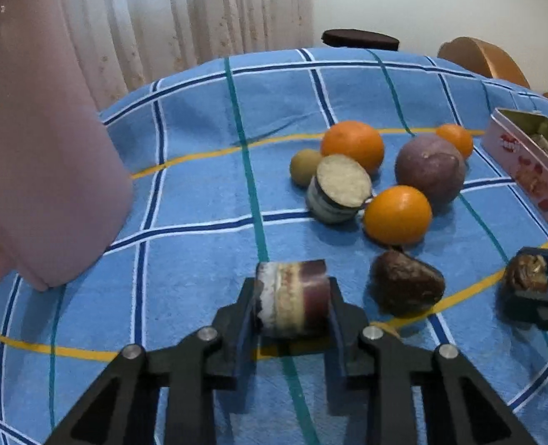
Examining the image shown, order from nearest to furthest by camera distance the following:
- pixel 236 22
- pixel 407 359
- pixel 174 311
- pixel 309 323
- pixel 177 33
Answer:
pixel 407 359 → pixel 309 323 → pixel 174 311 → pixel 177 33 → pixel 236 22

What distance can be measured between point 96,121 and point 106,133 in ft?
0.072

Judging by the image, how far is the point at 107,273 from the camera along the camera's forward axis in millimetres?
143

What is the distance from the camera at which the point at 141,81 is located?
0.759 metres

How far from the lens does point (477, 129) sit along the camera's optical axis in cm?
21.8

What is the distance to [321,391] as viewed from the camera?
9.4 centimetres

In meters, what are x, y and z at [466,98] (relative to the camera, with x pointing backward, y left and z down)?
(-0.214, -0.230, -0.152)

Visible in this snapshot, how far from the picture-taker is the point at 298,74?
0.692ft

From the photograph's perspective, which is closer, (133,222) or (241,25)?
(133,222)

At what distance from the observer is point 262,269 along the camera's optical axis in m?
0.108

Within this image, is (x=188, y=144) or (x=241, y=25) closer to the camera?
(x=188, y=144)

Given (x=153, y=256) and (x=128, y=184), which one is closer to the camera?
(x=153, y=256)

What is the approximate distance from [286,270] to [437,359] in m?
0.069

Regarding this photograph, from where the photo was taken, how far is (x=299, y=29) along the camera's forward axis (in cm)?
166.4

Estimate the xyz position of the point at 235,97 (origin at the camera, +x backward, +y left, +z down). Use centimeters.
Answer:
(-20.9, 3.6, -11.2)

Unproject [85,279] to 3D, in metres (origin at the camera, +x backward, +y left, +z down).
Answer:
(-0.142, 0.135, 0.040)

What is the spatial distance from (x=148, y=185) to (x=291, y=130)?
13.0 cm

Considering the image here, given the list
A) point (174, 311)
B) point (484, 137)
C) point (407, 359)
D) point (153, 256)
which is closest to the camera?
point (407, 359)

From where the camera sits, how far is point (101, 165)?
0.148 metres

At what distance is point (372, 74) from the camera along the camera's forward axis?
0.213 meters

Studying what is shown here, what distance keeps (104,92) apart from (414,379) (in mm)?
946

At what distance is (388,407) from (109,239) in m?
0.191

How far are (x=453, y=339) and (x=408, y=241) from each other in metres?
0.063
